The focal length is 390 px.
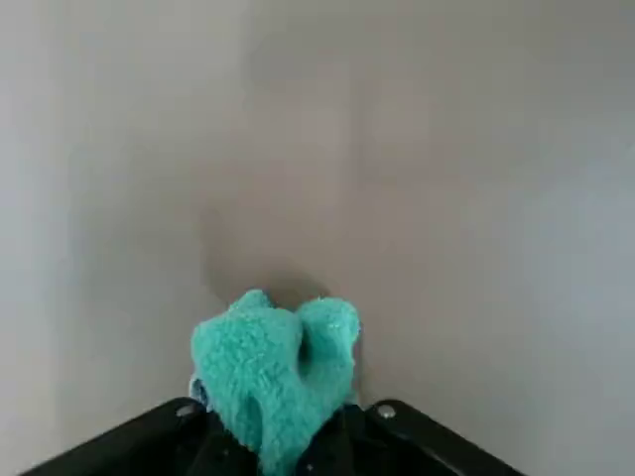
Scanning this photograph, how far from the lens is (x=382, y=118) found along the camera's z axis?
135mm

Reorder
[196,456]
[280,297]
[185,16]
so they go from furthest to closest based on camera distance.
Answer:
[280,297] > [185,16] > [196,456]

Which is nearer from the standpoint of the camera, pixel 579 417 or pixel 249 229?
pixel 249 229

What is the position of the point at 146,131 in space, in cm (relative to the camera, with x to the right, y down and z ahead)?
(-6.1, -4.0, 13.5)

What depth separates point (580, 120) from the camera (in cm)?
13.6

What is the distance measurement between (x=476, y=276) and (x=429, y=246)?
24 millimetres

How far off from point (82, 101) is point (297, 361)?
0.376ft

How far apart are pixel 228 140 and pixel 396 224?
0.069 m

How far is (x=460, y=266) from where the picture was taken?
0.494 feet

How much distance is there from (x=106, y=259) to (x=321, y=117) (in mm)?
98

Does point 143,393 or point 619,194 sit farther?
point 143,393

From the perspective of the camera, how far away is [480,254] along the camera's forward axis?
0.490 feet

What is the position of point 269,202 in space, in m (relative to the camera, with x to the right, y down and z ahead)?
(-0.018, -0.015, 0.143)

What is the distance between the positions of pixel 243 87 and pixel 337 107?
0.109ft

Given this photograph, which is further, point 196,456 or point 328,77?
point 328,77

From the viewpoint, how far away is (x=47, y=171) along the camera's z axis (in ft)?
0.454

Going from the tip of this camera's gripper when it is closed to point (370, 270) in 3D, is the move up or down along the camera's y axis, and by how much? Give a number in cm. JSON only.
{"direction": "up", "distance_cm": 4.0}

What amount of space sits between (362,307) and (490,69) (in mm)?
98

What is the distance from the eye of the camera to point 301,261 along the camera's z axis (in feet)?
0.490

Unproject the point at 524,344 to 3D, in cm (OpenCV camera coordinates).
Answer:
(8.6, 4.3, 16.1)

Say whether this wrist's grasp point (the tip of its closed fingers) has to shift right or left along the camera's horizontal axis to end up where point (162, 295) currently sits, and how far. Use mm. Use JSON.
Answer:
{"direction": "left", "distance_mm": 54}

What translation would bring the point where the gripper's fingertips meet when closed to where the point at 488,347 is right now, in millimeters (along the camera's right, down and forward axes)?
(79, -7, 5)

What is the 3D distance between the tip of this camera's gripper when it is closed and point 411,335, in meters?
0.048

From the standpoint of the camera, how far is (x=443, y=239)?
148mm

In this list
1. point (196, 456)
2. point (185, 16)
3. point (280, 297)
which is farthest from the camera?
point (280, 297)

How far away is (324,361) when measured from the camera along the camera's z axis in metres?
0.113

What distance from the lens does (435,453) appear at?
86mm
